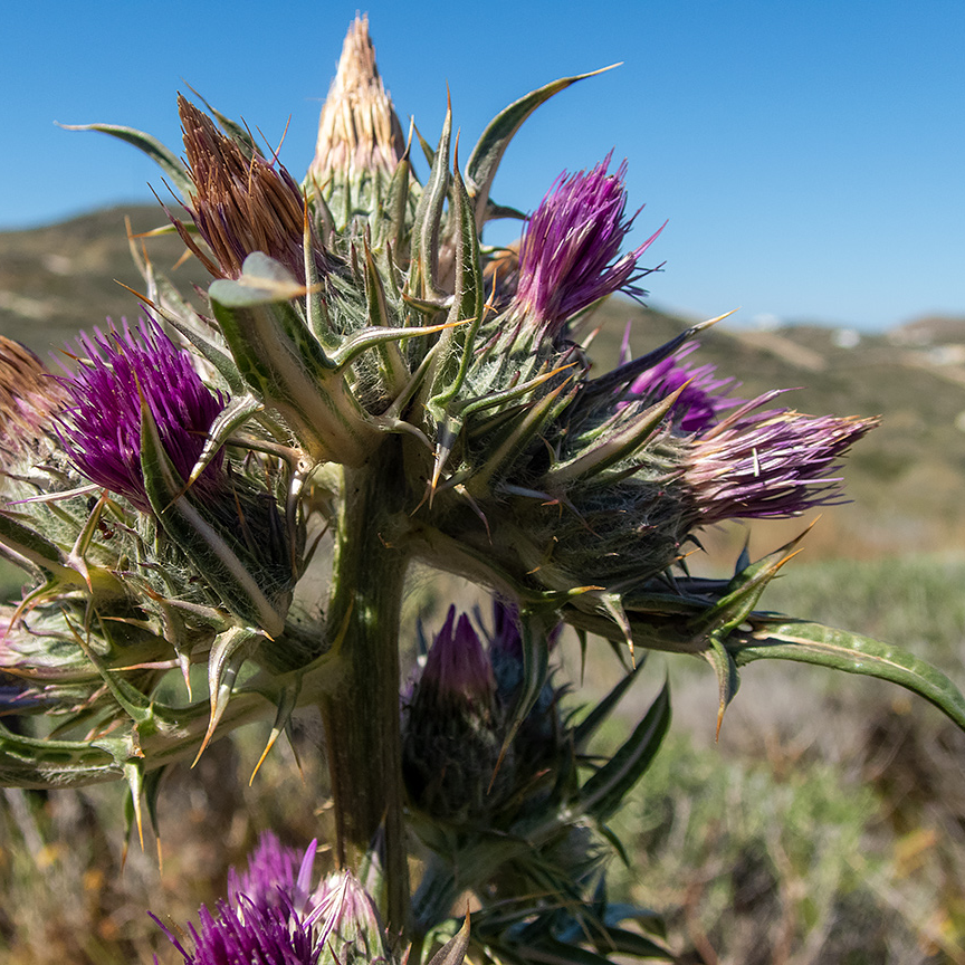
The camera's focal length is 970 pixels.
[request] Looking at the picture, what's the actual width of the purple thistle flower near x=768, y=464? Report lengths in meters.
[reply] Somewhere near 0.015 m.
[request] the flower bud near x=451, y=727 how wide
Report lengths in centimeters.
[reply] Somewhere near 1.4 cm.
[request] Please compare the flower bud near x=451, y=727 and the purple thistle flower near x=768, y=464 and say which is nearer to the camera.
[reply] Pretty sure it's the purple thistle flower.
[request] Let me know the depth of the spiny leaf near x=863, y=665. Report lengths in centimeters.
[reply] Roughly 10.7 cm from the viewpoint.
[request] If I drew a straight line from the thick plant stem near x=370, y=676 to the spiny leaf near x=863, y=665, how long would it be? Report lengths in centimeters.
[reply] About 5.7 cm, straight-line.
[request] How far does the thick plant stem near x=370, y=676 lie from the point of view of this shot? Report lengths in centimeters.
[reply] Approximately 12.4 cm.
